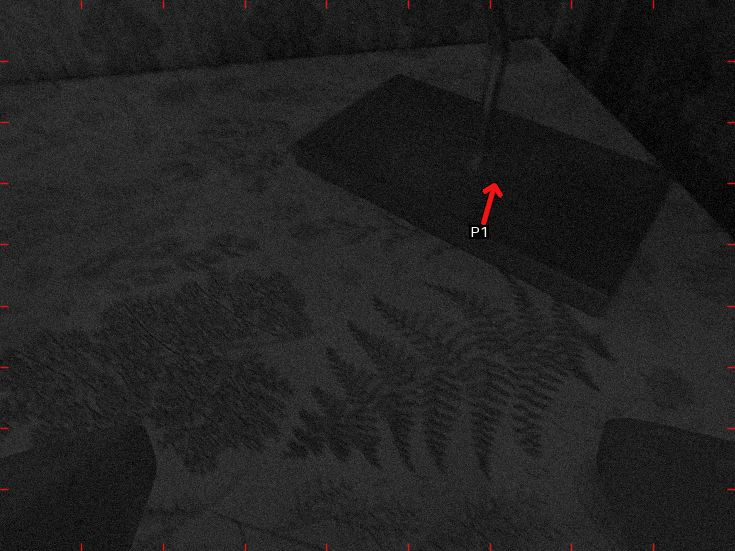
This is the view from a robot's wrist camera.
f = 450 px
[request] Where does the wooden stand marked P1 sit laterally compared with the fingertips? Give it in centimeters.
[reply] right 7.4
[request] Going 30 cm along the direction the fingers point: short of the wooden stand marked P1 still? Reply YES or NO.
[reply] NO
